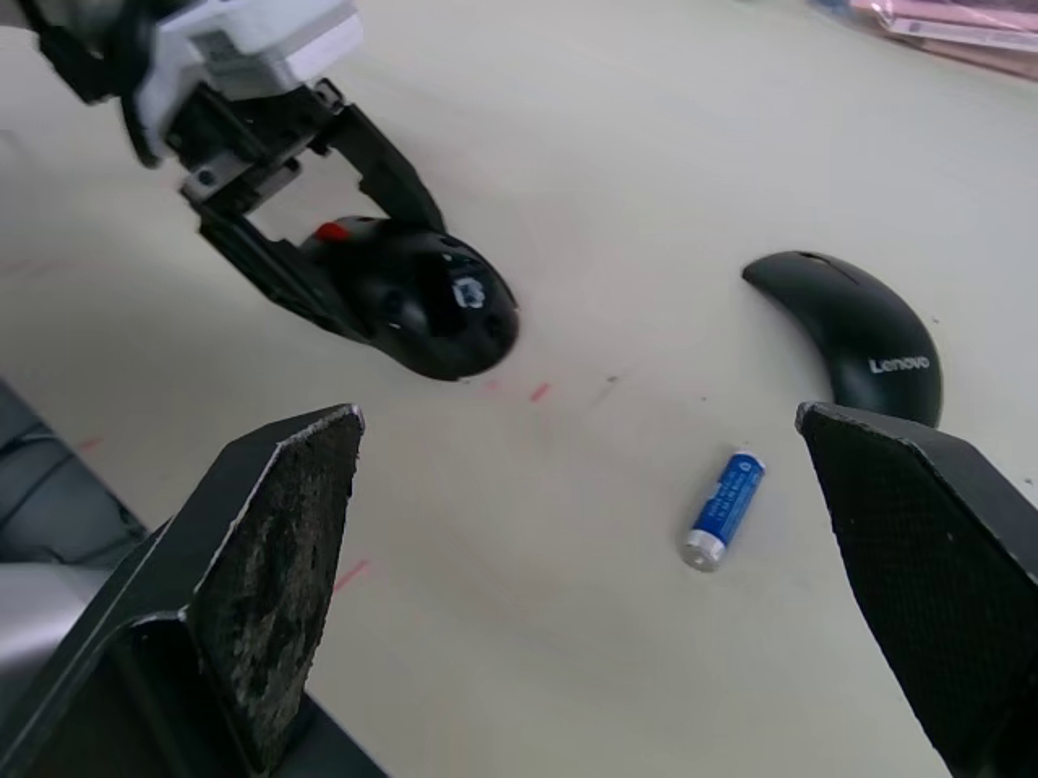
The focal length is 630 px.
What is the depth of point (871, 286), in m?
0.278
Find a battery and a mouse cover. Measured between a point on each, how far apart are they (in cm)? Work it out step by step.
Battery: pixel (722, 506), depth ≈ 22.2 cm
Mouse cover: pixel (847, 331), depth ≈ 26.1 cm
Gap across the image ≈ 9.3 cm
Depth gap = 26.1 - 22.2 = 3.9 cm
Straight-line distance = √(gap across the image² + depth gap²) = √(9.3² + 3.9²) = 10.1 cm
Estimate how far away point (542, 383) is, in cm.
26.3
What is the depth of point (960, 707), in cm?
6.5
